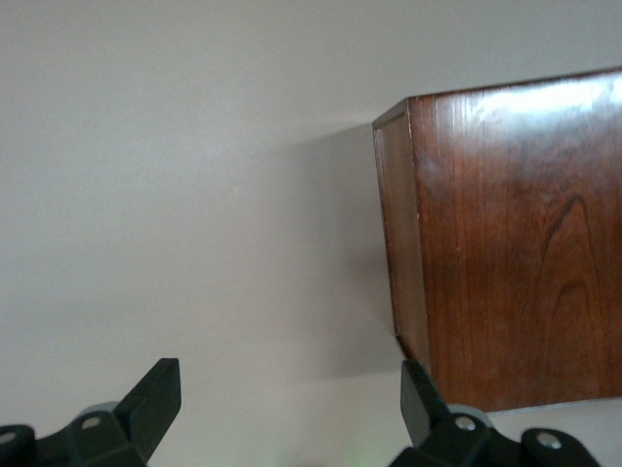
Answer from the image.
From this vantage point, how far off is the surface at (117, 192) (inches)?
In this image, the depth of the surface at (117, 192) is roughly 23in.
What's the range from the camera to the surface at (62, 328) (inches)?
The camera's distance to the surface at (62, 328) comes out to 24in.
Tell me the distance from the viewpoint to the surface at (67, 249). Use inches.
In camera coordinates, the surface at (67, 249) has a depth of 23in.
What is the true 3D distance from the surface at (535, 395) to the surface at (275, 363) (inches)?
The surface at (535, 395) and the surface at (275, 363) sit about 15in from each other.
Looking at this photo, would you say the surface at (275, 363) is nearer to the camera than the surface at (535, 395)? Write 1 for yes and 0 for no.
0
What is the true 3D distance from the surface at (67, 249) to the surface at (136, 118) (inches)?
Going straight from the surface at (67, 249) to the surface at (136, 118) covers 9in.
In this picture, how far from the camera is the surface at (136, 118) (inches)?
The surface at (136, 118) lies at roughly 22in from the camera.
